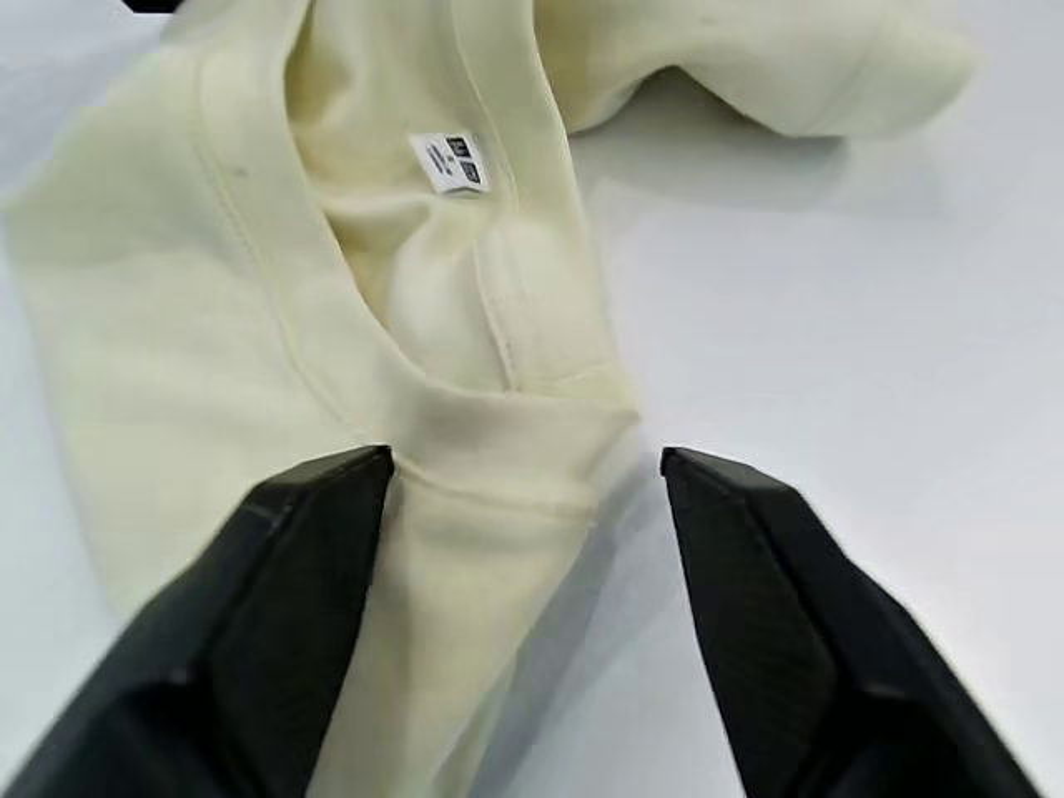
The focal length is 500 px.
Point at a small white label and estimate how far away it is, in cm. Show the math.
Position in the image: (446, 160)
Endpoints: (420, 164), (482, 161)
Span in pixels = sqrt((482 - 420)^2 + (164 - 161)^2) = 62 px
Real span ≈ 1.6 cm
Distance = focal length * real span / span in pixels = 500 * 1.6 / 62 = 12.9 cm
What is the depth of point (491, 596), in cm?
8.9
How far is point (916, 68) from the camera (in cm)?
12.2
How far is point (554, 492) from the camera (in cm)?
9.3
